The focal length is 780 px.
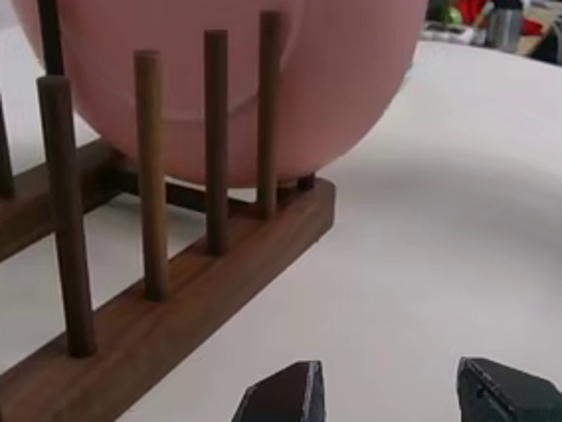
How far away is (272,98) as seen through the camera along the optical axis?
311mm

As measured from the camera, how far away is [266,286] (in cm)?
31.8

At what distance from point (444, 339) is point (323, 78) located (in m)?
0.112

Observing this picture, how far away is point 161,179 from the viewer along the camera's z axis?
0.257 m

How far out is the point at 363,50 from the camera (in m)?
0.309

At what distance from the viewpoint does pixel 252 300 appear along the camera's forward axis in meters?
0.308

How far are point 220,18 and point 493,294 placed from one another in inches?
6.10

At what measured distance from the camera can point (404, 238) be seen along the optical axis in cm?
36.2

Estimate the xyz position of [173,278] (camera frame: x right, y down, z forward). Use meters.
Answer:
(-0.039, 0.025, 0.288)

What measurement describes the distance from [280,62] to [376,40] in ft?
0.124

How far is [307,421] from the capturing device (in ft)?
0.258

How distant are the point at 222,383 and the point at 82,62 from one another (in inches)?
6.69

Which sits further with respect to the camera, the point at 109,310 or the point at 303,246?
the point at 303,246

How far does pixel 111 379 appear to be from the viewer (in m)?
0.238

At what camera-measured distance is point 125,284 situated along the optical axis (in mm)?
311

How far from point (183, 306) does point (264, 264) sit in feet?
0.176

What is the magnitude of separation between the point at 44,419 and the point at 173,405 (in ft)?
0.151

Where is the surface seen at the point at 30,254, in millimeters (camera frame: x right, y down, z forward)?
(-105, 19, 334)

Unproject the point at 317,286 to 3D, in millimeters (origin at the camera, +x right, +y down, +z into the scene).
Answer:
(15, 31, 321)
